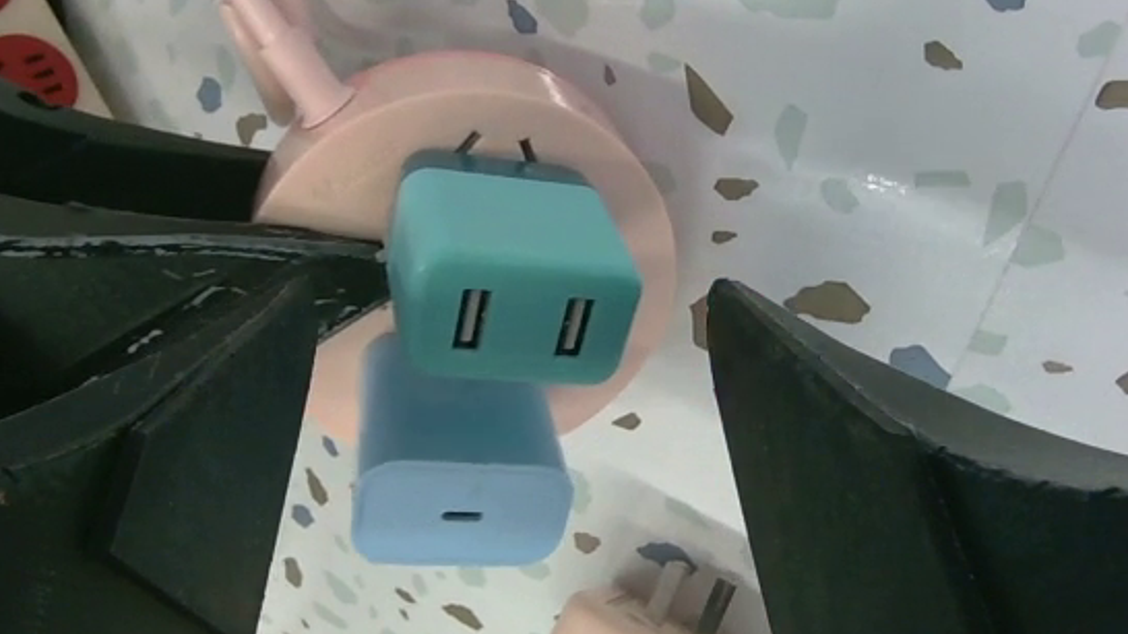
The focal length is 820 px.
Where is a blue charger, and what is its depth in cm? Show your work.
Pixel: (461, 484)
Opposite edges: (357, 447), (563, 462)
Size in pixels = sqrt((563 - 357)^2 + (462 - 447)^2) = 207 px
Real size ≈ 4.0 cm
Distance from the camera = focal length * real size / size in pixels = 820 * 4.0 / 207 = 15.8 cm
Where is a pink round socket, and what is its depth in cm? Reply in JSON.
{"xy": [331, 174], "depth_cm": 16.6}
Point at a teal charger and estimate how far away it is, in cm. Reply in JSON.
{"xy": [515, 281], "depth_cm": 13.3}
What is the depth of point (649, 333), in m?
0.20
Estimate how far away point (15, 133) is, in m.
0.18
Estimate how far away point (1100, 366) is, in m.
0.17
